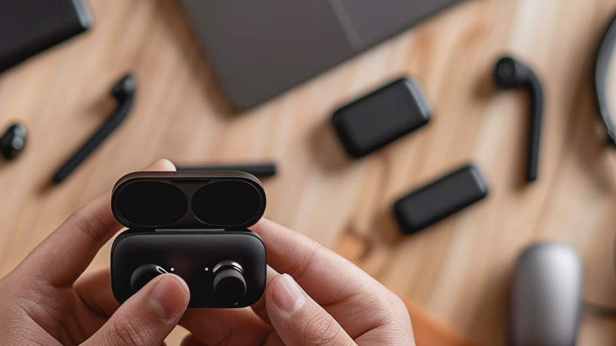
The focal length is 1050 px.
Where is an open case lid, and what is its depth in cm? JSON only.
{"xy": [189, 201], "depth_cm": 42.9}
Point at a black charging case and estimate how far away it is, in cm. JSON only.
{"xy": [190, 235], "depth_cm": 42.6}
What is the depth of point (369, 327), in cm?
47.3
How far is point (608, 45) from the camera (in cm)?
58.7
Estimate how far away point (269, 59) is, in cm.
57.6
